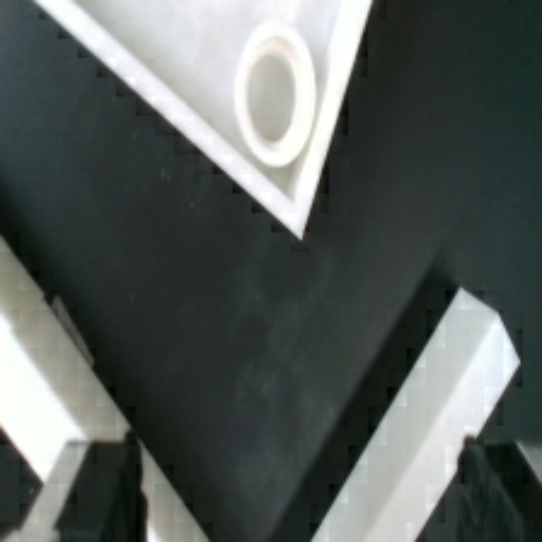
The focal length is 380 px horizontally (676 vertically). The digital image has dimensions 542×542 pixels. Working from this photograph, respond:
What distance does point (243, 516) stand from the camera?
206 millimetres

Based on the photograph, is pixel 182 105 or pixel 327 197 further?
pixel 327 197

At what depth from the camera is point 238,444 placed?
201mm

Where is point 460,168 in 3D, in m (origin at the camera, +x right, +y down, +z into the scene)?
(0.099, -0.030, 0.205)

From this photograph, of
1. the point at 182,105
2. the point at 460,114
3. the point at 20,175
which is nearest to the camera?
the point at 182,105

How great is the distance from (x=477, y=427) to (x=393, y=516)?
0.164 ft

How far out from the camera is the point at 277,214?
0.158m

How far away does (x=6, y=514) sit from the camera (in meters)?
0.186

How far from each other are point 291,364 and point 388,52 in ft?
0.334

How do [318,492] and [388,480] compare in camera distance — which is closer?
[388,480]

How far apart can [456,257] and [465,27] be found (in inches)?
2.66

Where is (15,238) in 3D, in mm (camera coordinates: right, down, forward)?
(-118, -7, 174)

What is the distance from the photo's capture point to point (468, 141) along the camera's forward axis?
0.204m

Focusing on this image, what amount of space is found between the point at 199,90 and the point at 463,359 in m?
0.148

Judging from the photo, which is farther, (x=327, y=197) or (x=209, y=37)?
(x=327, y=197)

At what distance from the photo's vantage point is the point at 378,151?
0.196 metres

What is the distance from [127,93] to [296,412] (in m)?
0.122

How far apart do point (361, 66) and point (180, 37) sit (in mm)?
87

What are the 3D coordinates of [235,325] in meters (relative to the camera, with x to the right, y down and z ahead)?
(-0.020, 0.017, 0.194)

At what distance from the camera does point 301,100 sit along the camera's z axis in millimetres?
162

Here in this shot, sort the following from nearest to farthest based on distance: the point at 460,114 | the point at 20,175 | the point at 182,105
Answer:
the point at 182,105
the point at 20,175
the point at 460,114

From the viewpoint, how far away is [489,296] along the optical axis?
21.7 centimetres

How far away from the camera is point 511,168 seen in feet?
0.689
